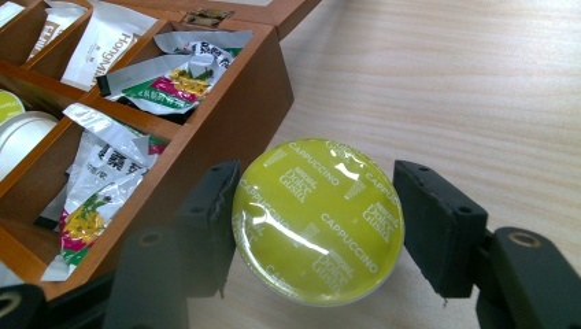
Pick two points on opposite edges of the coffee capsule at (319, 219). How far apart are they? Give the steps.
Real size ≈ 4.7 cm
Endpoints: (261, 278), (375, 164)
Apparent size = sqrt((375 - 261)^2 + (278 - 164)^2) = 161 px
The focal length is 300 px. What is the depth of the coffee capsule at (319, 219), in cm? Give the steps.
Depth = focal length * real size / apparent size = 300 * 4.7 / 161 = 8.8 cm
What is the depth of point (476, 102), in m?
0.155
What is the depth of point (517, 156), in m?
0.137
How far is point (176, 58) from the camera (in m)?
0.159
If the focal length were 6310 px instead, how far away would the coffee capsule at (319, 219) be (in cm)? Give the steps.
Depth = focal length * real size / apparent size = 6310 * 4.7 / 161 = 184.2 cm
